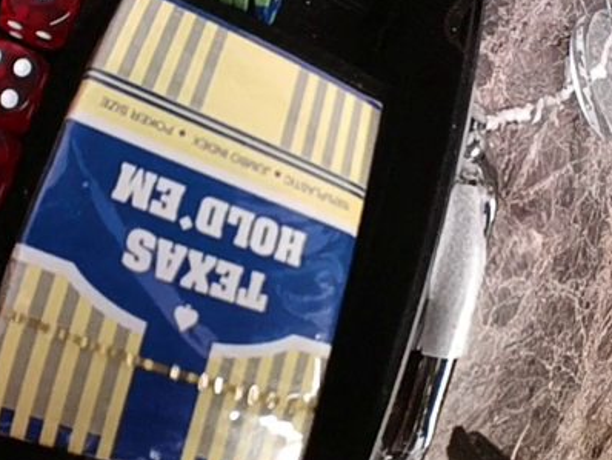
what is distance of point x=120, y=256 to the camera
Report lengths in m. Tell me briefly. 0.088 meters, roughly.
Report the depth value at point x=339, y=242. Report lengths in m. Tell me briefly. Maybe 0.110 meters.
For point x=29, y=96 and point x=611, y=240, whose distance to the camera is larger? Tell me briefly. I'd go with point x=611, y=240.
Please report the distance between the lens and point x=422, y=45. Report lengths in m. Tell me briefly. It's roughly 0.126 meters from the lens.
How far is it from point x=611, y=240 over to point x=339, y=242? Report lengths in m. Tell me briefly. 0.165 meters
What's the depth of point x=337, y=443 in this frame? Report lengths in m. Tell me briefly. The depth is 0.113 meters.
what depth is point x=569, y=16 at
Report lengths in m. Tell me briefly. Depth: 0.198 meters.
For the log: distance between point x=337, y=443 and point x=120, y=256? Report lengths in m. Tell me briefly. Straight line: 0.064 meters.
